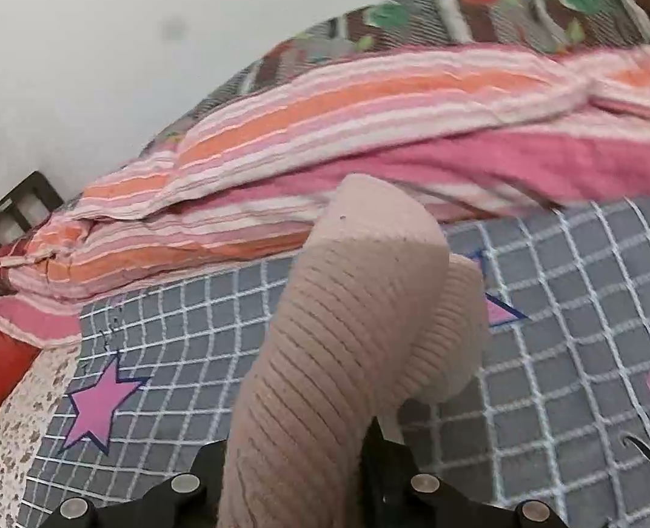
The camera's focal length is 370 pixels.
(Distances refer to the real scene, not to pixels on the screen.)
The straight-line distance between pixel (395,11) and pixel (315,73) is 15.5 cm.
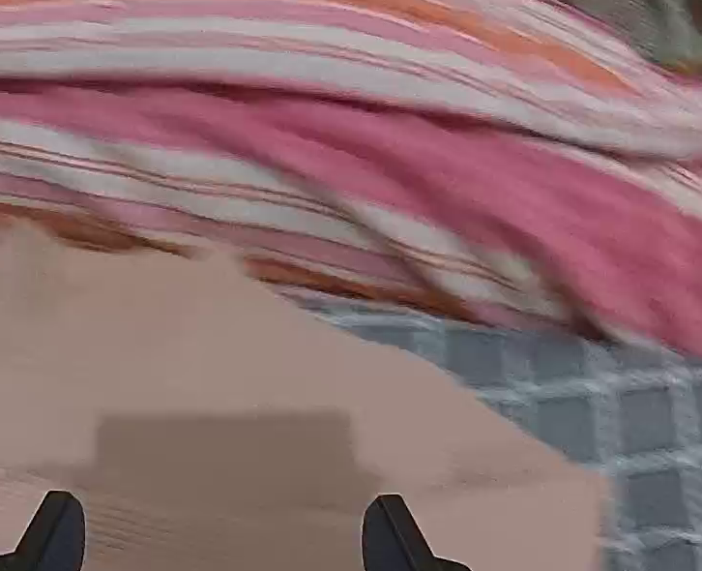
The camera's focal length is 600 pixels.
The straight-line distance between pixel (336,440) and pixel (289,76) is 16.7 cm.
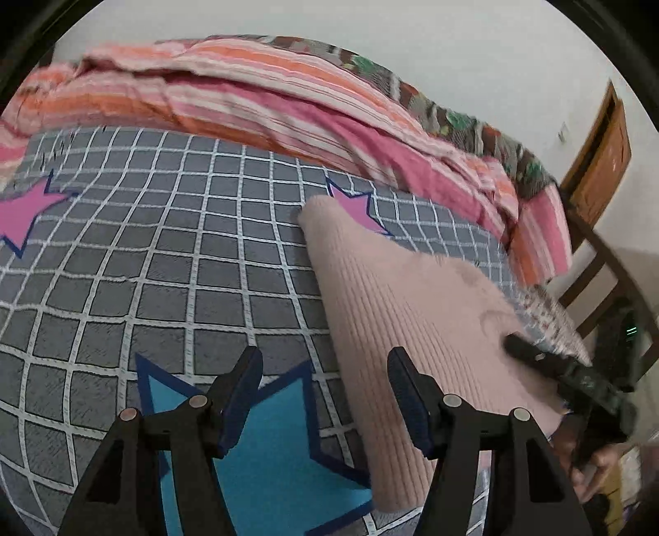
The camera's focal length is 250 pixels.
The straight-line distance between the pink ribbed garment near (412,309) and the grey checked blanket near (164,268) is 18.9 cm.
